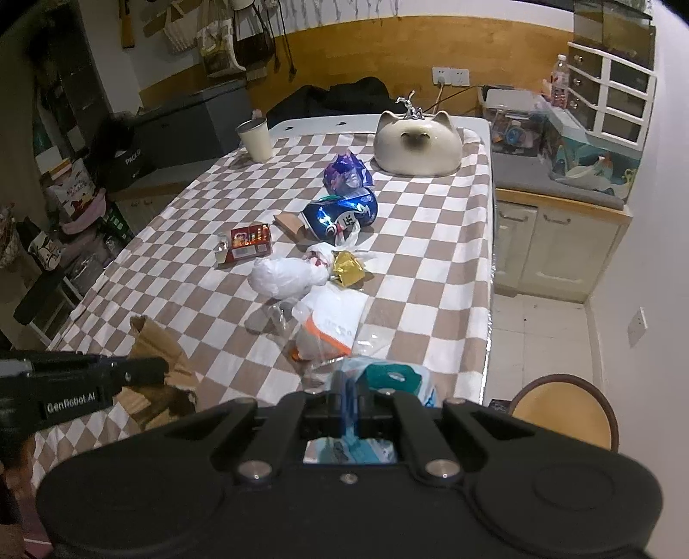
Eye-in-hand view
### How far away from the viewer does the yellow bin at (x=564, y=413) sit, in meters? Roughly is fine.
The range from the camera to the yellow bin at (x=564, y=413) is 0.54 meters.

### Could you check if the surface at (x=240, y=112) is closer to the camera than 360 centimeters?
Yes

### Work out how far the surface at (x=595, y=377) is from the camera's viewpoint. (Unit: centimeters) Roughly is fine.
The surface at (x=595, y=377) sits 93 centimeters from the camera.

